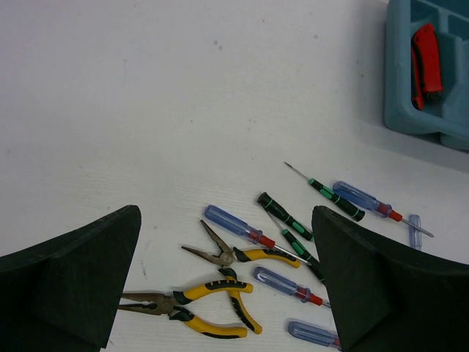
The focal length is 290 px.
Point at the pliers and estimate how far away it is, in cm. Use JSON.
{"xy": [155, 303], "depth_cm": 33.3}
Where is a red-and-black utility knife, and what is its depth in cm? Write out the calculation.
Position in the image: (423, 40)
Opposite edges: (418, 65), (439, 61)
Apparent span = √((439 − 418)² + (65 − 61)²) = 21 px
Real span ≈ 3.5 cm
Depth = focal length × real span / apparent span = 290 × 3.5 / 21 = 48.3 cm
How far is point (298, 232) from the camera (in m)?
0.40
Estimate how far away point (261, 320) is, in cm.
36.8
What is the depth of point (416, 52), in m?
0.50
